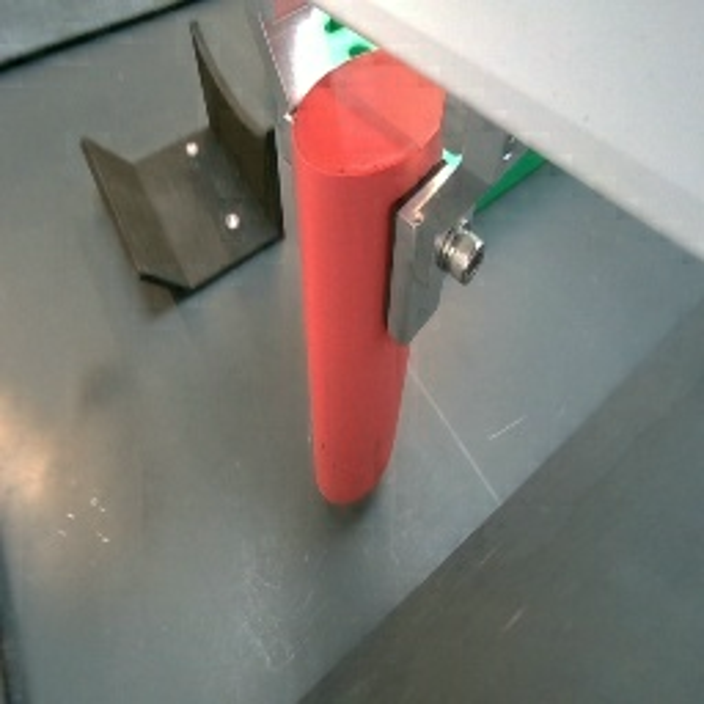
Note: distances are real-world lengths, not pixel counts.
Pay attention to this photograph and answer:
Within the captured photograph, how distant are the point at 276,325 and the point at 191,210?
106 millimetres

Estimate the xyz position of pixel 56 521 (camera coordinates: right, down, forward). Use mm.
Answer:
(-163, 72, 241)

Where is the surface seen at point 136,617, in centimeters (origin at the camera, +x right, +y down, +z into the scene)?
(-10.9, 10.4, 22.2)

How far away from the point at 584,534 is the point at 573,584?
0.025 m

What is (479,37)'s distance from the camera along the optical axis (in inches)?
2.83

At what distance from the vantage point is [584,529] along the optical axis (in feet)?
0.665

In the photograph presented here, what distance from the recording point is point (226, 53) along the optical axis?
433 millimetres

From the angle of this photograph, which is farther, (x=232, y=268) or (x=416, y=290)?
(x=232, y=268)

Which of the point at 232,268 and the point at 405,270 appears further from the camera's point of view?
the point at 232,268

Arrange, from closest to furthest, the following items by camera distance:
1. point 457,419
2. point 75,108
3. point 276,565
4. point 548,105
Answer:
point 548,105, point 276,565, point 457,419, point 75,108

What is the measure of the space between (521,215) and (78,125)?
0.392 metres

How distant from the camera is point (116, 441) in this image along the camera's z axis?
0.262 meters

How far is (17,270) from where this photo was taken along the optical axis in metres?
0.314

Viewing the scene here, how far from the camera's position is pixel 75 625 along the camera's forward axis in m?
0.220

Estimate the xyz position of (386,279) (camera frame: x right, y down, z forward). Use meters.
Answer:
(0.013, -0.017, 0.133)

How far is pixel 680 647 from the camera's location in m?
0.146

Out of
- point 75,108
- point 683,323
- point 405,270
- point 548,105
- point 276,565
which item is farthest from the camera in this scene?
point 75,108

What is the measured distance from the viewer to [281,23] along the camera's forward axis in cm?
11.7

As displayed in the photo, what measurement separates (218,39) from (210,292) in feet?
0.828

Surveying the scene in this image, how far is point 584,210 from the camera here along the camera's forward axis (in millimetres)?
352

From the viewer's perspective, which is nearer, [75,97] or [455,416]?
[455,416]

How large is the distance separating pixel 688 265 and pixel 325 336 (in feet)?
1.088

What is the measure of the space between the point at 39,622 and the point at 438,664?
0.202 m
